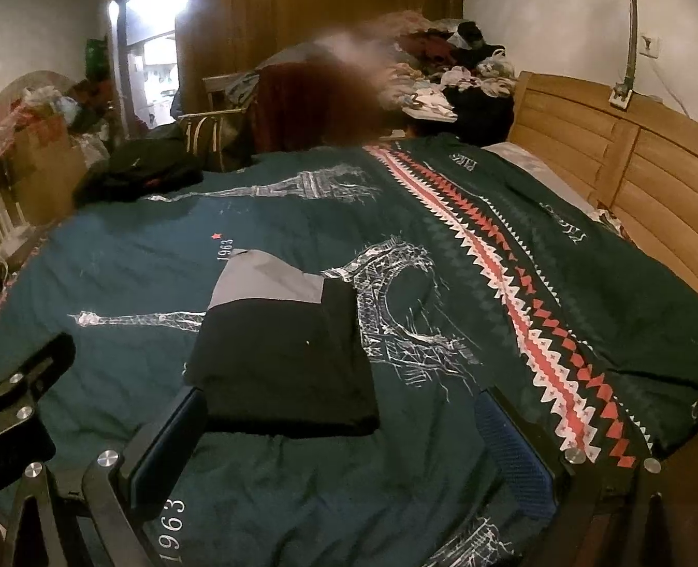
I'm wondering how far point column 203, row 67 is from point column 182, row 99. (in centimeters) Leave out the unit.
26.4
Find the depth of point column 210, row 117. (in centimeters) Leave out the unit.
101.9
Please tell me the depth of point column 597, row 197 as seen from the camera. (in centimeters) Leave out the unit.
80.1
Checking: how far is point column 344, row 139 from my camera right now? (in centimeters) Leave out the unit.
146.0
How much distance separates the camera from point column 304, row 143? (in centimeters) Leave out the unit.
146.6
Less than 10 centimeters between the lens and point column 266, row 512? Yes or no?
No
